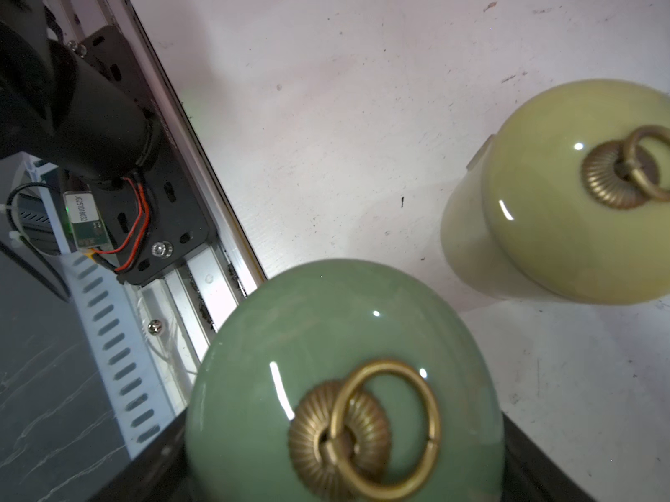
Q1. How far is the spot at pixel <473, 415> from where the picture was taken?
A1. 6.2 centimetres

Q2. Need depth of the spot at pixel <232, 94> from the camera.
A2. 22.5 centimetres

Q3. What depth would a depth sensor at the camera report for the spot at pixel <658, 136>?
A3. 8.5 centimetres

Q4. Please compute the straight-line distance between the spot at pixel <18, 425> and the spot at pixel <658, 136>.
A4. 38.0 centimetres

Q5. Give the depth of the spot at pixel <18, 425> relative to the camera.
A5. 20.9 centimetres

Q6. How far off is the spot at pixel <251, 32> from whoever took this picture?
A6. 23.0 centimetres

